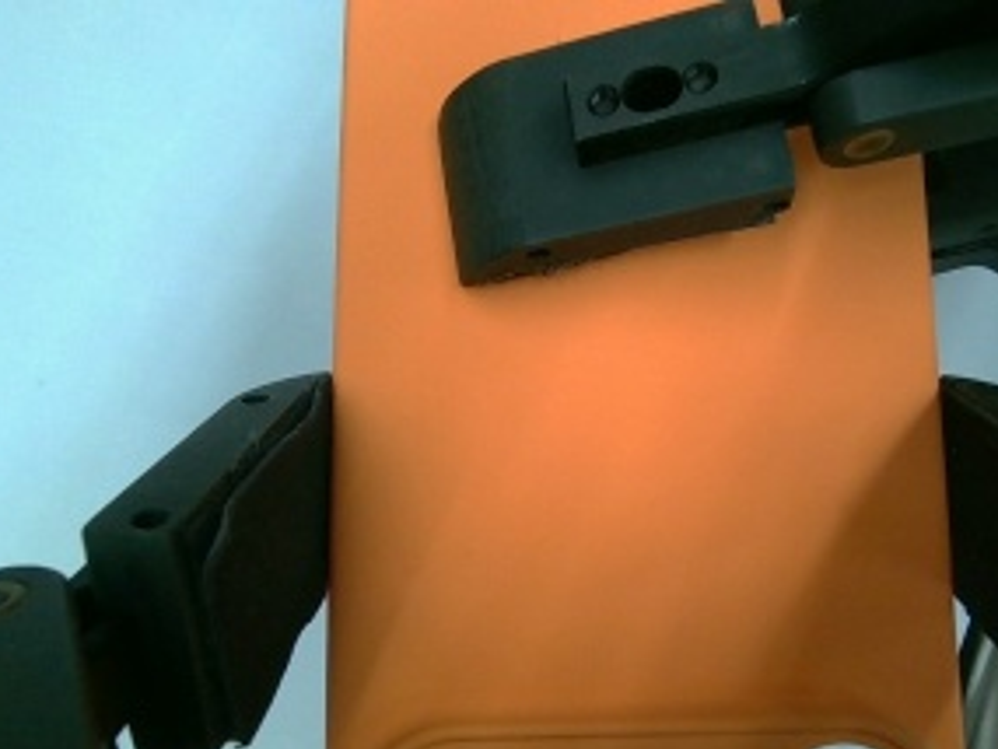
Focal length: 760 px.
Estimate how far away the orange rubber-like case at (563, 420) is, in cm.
8.6
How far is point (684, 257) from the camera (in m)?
0.09
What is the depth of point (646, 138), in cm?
7.7
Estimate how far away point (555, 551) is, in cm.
8.3
